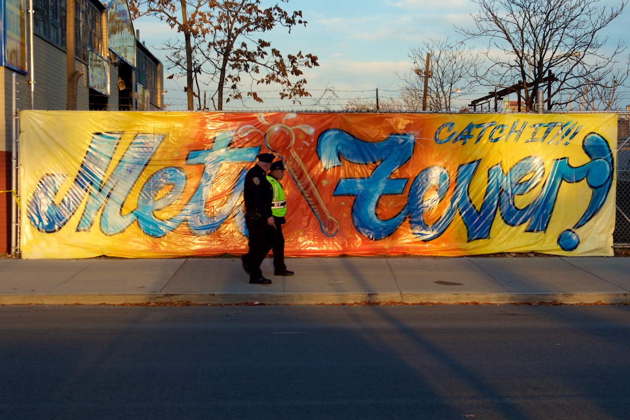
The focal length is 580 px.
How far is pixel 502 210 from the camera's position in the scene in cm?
1031

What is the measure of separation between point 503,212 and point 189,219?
5.51 metres

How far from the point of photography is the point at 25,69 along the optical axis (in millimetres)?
10641

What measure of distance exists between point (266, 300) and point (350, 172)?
330 cm

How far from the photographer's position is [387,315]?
7043 mm

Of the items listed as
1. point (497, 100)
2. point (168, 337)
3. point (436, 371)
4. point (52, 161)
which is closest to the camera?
point (436, 371)

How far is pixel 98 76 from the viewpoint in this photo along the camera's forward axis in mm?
17281

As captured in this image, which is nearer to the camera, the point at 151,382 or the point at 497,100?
the point at 151,382

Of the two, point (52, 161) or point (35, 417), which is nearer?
point (35, 417)

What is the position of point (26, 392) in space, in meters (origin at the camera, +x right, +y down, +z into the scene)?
(-2.20, 1.39, 4.45)

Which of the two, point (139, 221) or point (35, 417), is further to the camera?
point (139, 221)

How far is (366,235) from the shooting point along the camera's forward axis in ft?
33.7

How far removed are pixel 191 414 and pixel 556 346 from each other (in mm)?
3622

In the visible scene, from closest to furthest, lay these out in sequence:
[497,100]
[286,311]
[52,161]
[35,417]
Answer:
[35,417], [286,311], [52,161], [497,100]

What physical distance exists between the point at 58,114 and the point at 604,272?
30.5ft

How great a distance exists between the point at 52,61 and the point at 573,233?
11.4 meters

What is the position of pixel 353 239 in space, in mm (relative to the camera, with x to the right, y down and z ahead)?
(679, 524, 10250)

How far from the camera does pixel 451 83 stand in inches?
917

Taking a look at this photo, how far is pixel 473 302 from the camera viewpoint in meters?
7.77

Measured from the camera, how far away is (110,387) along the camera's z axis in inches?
180

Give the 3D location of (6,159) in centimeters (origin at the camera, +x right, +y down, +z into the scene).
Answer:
(-528, -86, 995)

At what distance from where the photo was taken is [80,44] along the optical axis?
51.3 ft

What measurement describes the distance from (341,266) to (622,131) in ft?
19.6
